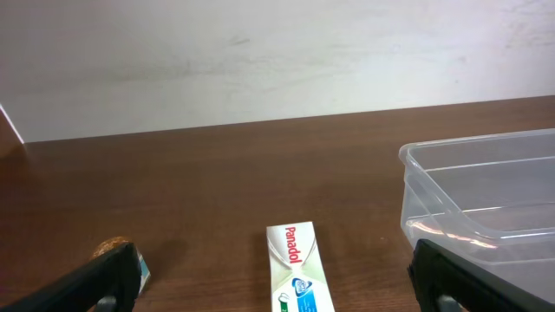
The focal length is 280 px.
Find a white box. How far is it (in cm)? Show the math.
Location: (299, 285)
Edges: (271, 270), (322, 266)
Apparent size = sqrt((322 - 271)^2 + (270 - 266)^2) = 51 px
Actual size: about 4.6 cm
Depth = focal length * actual size / apparent size = 280 * 4.6 / 51 = 25.3 cm
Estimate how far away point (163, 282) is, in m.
0.283
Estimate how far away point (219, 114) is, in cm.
60.4
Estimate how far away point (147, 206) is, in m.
0.389
